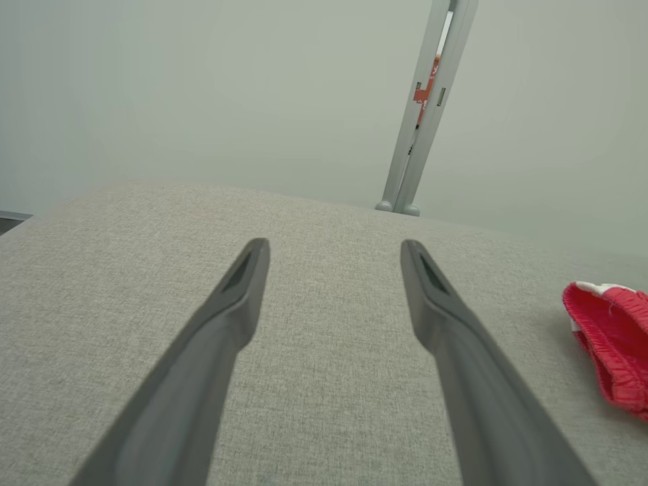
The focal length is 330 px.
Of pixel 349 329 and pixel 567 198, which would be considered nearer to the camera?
pixel 349 329

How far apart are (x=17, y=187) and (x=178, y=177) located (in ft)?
1.307

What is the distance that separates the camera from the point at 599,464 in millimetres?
188

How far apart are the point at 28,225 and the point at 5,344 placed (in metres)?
0.178

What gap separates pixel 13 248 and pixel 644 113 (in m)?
1.036

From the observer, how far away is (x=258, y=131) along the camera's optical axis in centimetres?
68.2

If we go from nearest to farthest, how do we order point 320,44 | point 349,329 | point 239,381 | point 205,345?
point 205,345, point 239,381, point 349,329, point 320,44

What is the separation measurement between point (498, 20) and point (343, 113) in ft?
1.042

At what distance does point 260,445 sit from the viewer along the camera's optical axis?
177 mm

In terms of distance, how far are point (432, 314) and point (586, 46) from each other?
2.555ft

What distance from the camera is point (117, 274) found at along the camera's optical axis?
0.870 ft

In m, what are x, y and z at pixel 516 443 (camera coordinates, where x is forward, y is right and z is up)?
(0.053, 0.031, -0.032)

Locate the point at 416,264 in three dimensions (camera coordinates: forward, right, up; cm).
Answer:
(9.3, 2.6, -0.6)

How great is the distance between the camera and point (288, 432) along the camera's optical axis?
0.602ft

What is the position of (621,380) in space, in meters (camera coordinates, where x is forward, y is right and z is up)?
(0.194, 0.180, -0.083)

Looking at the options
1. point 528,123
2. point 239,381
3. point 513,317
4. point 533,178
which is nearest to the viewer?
point 239,381

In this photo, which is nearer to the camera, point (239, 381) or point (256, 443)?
point (256, 443)

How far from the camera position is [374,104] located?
2.132ft

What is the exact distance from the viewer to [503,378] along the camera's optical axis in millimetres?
62

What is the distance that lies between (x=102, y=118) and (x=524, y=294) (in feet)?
2.633

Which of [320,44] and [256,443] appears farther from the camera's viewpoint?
[320,44]

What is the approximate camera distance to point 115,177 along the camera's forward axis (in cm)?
73.4

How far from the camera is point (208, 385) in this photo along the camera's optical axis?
6.7 centimetres
